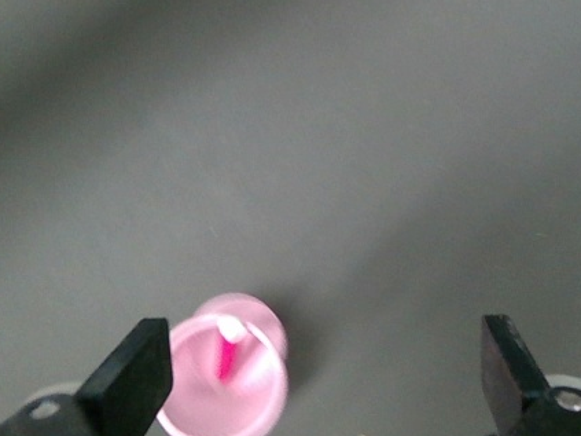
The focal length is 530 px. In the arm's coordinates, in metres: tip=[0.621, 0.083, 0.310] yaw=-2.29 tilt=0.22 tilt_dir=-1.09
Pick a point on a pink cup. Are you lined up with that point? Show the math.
Pink cup: pixel (227, 398)
Where the gripper would land: (323, 260)
Error right in the image ~ -0.077 m
Error up in the image ~ -0.102 m
Image right, in the arm's axes = (cos(yaw), sin(yaw)) = (cos(-2.29), sin(-2.29)) = (-0.659, -0.752)
Image up, in the arm's axes = (-sin(yaw), cos(yaw)) = (0.752, -0.659)
Move = error right * image right + error up * image up = -0.077 * (-0.659, -0.752) + (-0.102) * (0.752, -0.659) = (-0.026, 0.125) m
Goal = tip + move = (0.621, 0.083) + (-0.026, 0.125) = (0.595, 0.208) m
Distance to move = sqrt((-0.026)**2 + 0.125**2) = 0.128 m
Lined up (within 0.02 m)? 0.128 >= 0.02, so no
